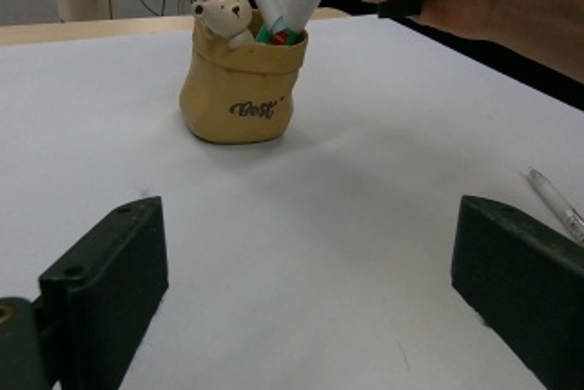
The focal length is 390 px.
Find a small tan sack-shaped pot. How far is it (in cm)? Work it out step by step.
Pixel: (240, 80)
Endpoints: (188, 73), (291, 94)
Span in the image = √((291 - 188)² + (94 - 73)²) = 105 px
True span ≈ 7.2 cm
Depth = focal length · true span / span in the image = 390 · 7.2 / 105 = 26.7 cm
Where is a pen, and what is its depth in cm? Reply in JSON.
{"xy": [557, 204], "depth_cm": 29.9}
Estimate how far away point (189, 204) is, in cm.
23.3
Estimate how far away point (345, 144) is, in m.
0.319
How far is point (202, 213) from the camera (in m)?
0.230
